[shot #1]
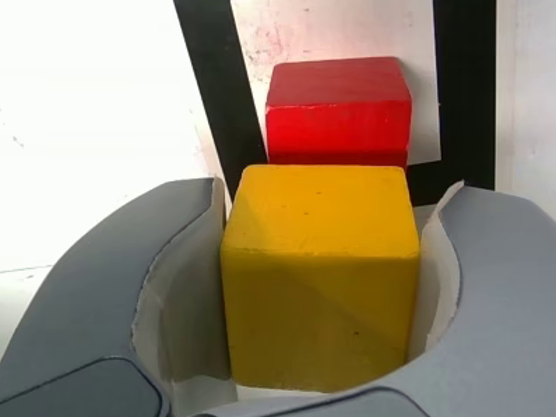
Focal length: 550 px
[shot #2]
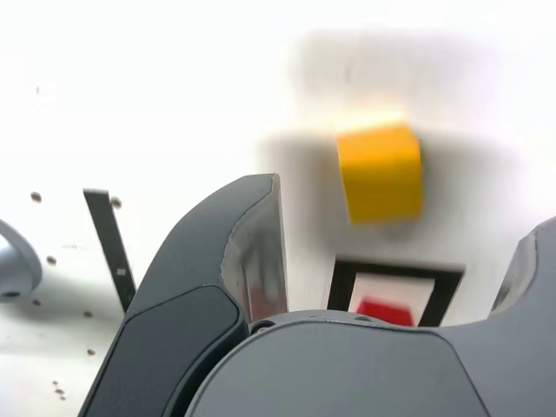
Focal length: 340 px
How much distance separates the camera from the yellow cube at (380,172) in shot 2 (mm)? 175 mm
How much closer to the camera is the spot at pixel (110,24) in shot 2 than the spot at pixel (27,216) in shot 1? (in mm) 42 mm
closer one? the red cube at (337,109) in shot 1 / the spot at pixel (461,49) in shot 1 the red cube at (337,109) in shot 1
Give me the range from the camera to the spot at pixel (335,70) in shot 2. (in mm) 186 mm
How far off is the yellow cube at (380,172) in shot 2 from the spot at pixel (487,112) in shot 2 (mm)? 76 mm
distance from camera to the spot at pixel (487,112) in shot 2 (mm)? 190 mm
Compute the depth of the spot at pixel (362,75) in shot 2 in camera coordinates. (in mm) 186 mm
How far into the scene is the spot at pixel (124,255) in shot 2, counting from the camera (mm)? 281 mm
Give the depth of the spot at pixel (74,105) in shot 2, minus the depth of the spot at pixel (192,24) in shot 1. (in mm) 30 mm
